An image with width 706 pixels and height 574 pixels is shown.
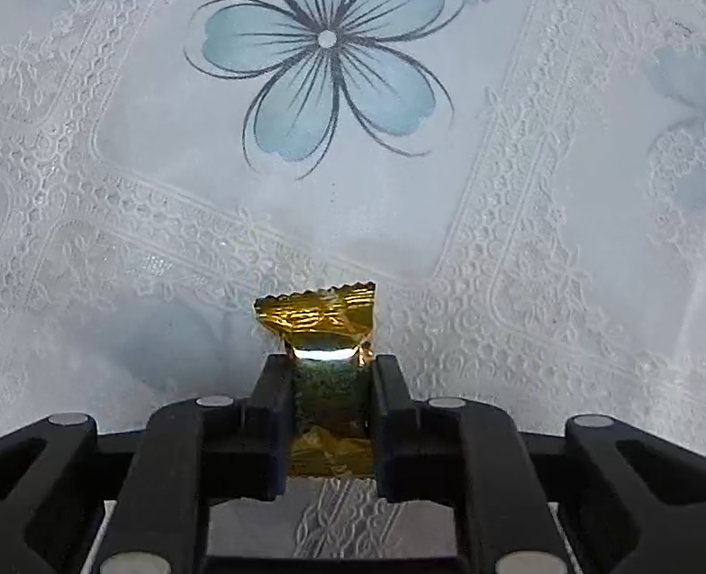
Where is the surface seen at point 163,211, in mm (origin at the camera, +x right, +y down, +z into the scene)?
(-54, -21, 187)

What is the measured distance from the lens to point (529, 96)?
7.44 inches

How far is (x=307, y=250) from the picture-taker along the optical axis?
0.189 m

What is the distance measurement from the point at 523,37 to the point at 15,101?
15.9cm

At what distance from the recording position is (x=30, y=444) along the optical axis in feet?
0.296

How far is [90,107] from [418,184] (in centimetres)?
10.1

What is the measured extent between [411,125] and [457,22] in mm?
35

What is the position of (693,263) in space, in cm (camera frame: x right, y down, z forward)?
(10.6, -0.5, 19.0)

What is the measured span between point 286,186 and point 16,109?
0.090 m

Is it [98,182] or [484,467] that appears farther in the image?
[98,182]

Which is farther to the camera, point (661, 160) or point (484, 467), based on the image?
point (661, 160)

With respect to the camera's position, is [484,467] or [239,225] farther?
[239,225]

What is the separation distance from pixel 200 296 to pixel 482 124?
0.311ft

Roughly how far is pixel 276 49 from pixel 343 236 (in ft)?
0.192

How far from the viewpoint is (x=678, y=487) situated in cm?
8.4

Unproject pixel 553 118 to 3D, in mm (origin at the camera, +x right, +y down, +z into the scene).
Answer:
(60, -49, 189)

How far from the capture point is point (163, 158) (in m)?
0.187

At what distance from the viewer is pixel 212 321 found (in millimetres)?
188

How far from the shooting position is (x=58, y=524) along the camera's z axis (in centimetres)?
7.8

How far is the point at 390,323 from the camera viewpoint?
18.9 cm

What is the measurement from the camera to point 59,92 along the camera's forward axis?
7.32 inches
